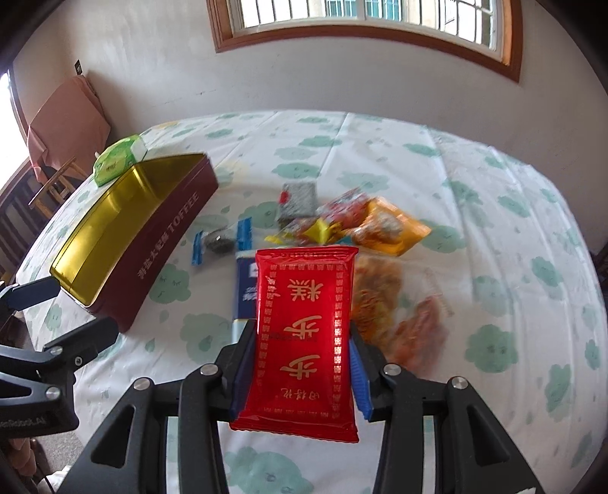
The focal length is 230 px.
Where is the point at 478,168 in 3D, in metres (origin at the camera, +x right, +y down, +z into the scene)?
(0.315, -0.166, 0.297)

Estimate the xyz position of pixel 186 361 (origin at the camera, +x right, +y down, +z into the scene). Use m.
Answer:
(-0.092, 0.080, 0.161)

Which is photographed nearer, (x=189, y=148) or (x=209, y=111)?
(x=189, y=148)

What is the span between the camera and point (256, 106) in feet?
3.538

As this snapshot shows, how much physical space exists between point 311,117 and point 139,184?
371 mm

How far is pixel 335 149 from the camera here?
13.06 inches

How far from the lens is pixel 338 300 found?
0.113 metres

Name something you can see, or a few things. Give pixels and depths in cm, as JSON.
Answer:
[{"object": "table", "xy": [475, 159], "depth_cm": 31.8}, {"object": "red packet", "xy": [306, 338], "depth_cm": 10.5}]

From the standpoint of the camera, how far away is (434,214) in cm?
23.4

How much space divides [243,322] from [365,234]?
0.381ft

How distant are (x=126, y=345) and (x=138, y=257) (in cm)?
8.7

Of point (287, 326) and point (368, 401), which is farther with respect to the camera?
point (287, 326)

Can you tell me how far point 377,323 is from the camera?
14.1 centimetres

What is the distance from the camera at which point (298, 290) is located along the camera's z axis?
0.118 metres

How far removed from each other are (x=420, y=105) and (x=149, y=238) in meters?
1.166

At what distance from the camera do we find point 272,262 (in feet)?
0.420

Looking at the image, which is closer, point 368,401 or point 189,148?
point 368,401

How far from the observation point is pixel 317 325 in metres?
0.108
